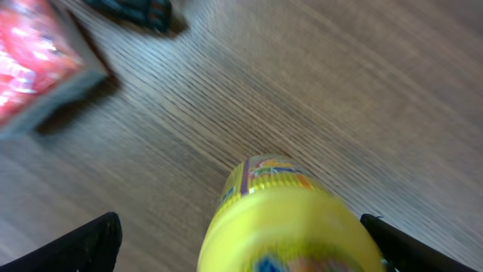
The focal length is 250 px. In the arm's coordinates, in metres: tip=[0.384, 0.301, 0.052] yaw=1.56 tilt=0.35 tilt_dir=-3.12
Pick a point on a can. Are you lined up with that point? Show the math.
Can: at (284, 229)
Going straight down, the gripper lands at: (238, 225)
Error right in the image ≈ 0.012 m
Error up in the image ≈ 0.012 m
Image right, in the arm's axes = (cos(yaw), sin(yaw)) = (cos(1.56), sin(1.56)) = (0.011, 1.000)
Image up, in the arm's axes = (-sin(yaw), cos(yaw)) = (-1.000, 0.011)
Move = error right × image right + error up × image up = 0.012 × (0.011, 1.000) + 0.012 × (-1.000, 0.011) = (-0.012, 0.012) m
Target = tip + move = (0.384, 0.301) + (-0.012, 0.012) = (0.372, 0.313) m
Length of the move = √((-0.012)² + 0.012²) = 0.017 m
Lined up (within 0.02 m)? 0.017 < 0.02, so yes
